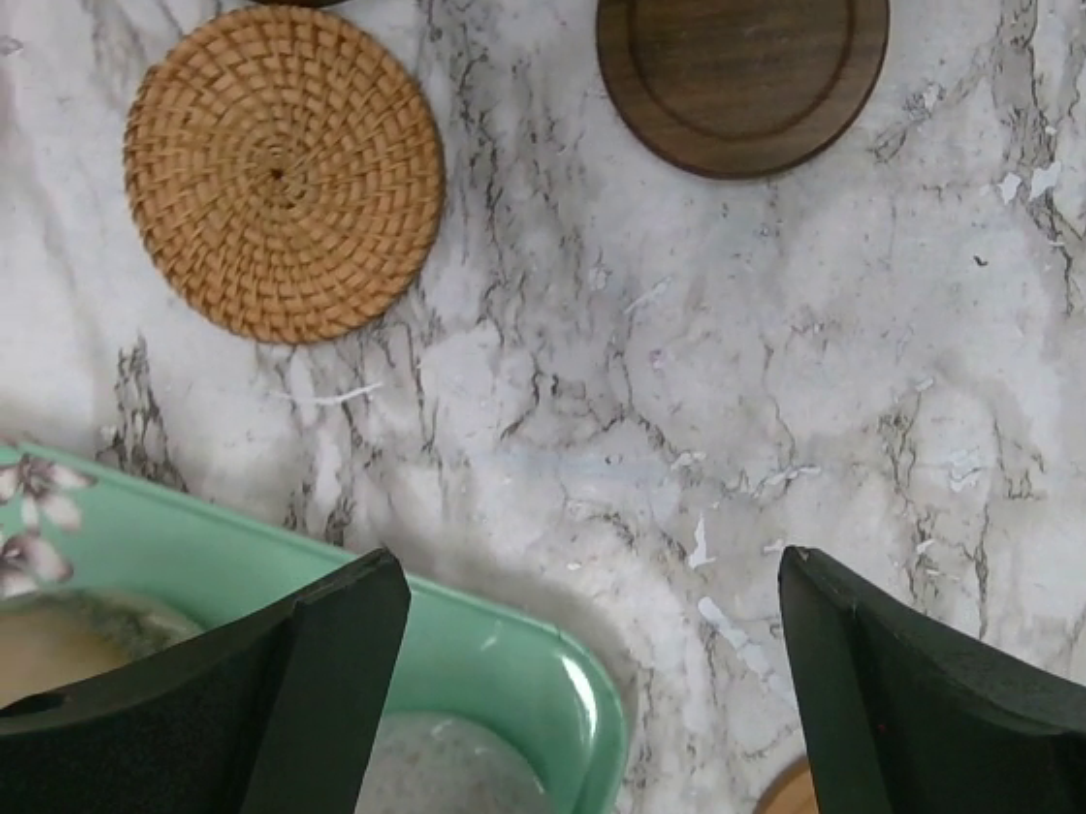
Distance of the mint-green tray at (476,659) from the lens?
It's about 10.7 in away.
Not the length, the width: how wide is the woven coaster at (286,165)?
About 4.2 in.
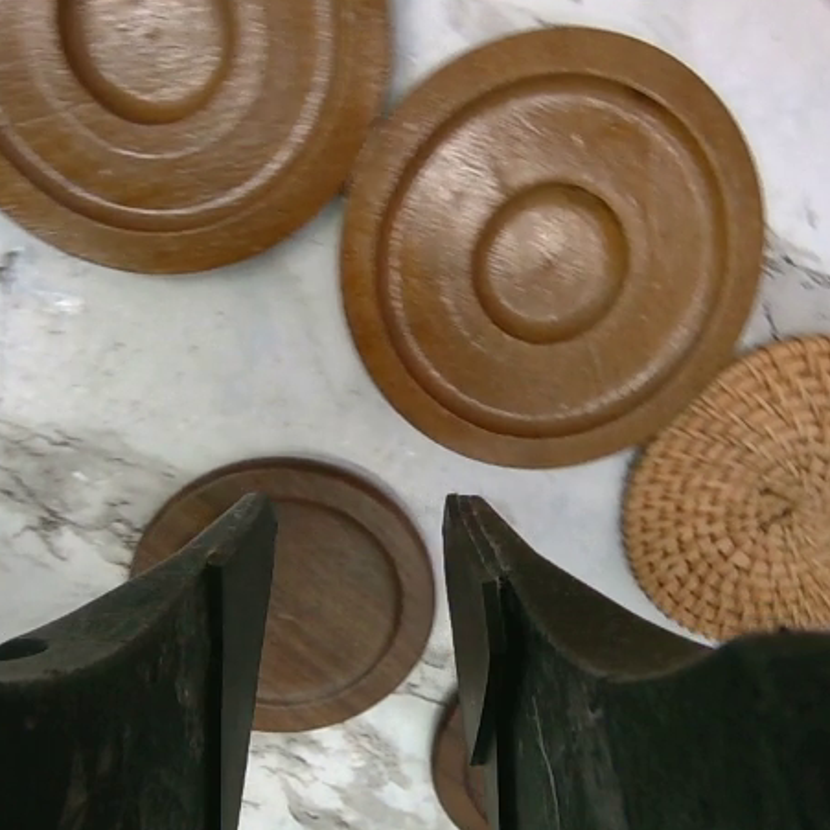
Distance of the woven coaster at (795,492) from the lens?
It's about 8.3 in away.
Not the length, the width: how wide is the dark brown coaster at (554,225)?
About 4.2 in.
